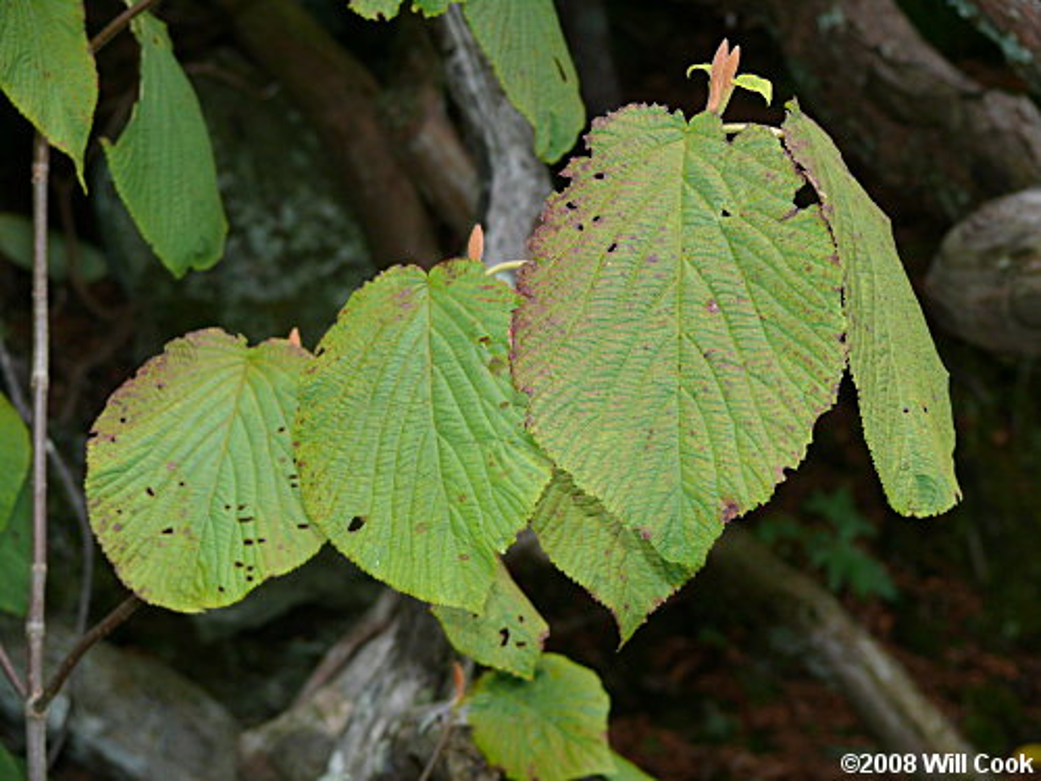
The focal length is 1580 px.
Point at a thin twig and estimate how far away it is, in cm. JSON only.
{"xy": [86, 646], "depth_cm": 64.5}
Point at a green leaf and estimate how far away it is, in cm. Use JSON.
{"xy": [679, 323], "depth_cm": 52.2}
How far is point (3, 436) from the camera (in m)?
0.722
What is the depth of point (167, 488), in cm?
60.6
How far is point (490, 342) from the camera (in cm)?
55.8
